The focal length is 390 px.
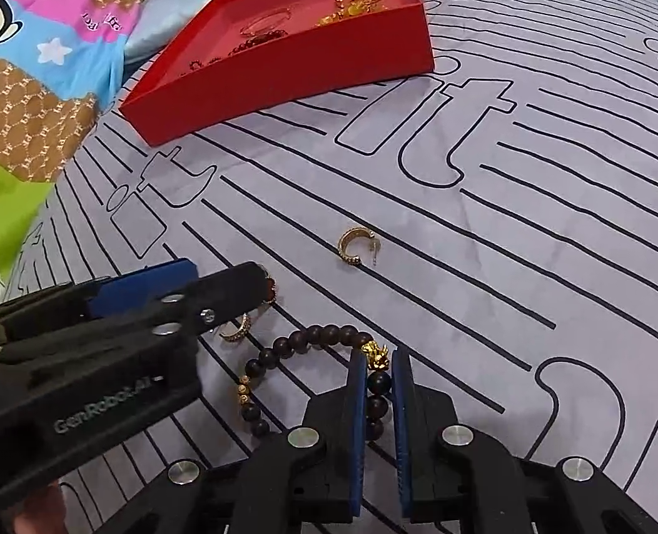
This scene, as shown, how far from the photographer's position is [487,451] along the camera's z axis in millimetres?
65

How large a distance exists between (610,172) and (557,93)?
0.220 feet

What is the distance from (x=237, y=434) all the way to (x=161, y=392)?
80 millimetres

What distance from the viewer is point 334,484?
0.213 feet

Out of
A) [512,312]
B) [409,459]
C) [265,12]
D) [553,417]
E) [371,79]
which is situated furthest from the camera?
[265,12]

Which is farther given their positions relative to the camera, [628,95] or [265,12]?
[265,12]

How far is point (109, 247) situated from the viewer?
253 mm

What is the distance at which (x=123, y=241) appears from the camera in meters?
0.249

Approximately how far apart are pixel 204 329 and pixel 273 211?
0.098 m

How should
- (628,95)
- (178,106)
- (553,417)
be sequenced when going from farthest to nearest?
(178,106), (628,95), (553,417)

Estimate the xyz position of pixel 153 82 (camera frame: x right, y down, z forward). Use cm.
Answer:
(-16.5, -16.5, 29.9)

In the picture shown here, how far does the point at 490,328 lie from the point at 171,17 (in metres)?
0.569

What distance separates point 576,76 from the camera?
0.182 metres

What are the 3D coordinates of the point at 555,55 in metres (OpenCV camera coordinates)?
(0.145, -0.143, 0.197)

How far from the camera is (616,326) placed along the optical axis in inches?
4.52

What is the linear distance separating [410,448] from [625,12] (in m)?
0.374

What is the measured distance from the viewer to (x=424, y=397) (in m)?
0.089

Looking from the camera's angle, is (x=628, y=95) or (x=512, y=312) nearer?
(x=512, y=312)

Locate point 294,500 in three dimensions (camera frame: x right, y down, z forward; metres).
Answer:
(-0.008, 0.043, 0.062)

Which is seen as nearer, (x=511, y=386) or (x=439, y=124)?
(x=511, y=386)

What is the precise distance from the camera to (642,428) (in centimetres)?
9.3

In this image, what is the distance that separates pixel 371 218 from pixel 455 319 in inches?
2.53

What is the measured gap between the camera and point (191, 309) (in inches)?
4.57
